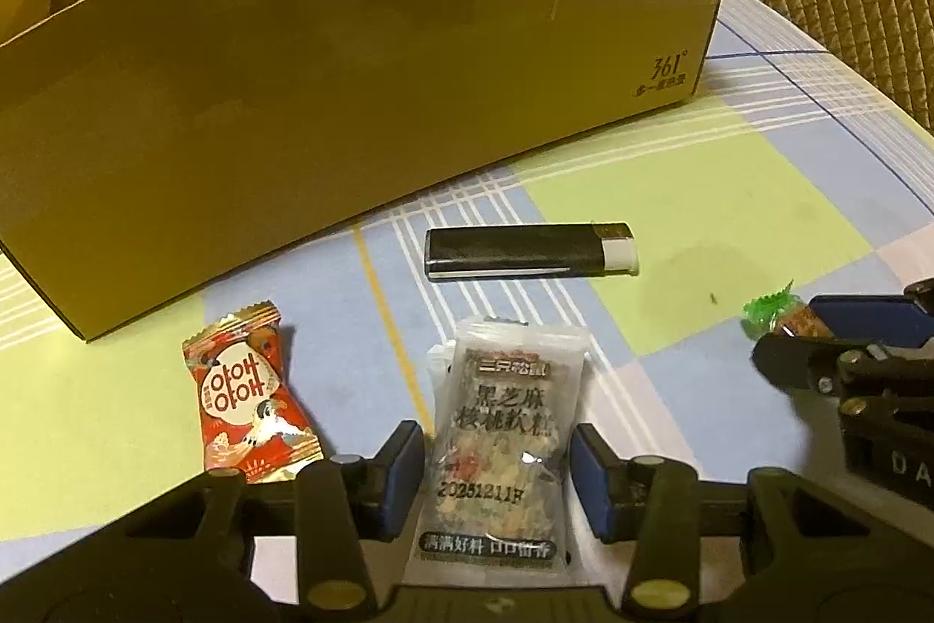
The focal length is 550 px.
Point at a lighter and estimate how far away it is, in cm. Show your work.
Position in the image: (531, 251)
Opposite edges: (424, 255), (636, 248)
Apparent size = √((636 - 424)² + (255 - 248)²) = 212 px
Real size ≈ 8.2 cm
Distance = focal length × real size / apparent size = 550 × 8.2 / 212 = 21.3 cm
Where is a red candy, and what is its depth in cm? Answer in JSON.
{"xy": [248, 399], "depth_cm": 15.9}
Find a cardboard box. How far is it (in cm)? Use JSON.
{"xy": [337, 76], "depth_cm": 16.9}
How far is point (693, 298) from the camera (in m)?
0.209
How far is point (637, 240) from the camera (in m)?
0.227
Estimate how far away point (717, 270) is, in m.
0.218
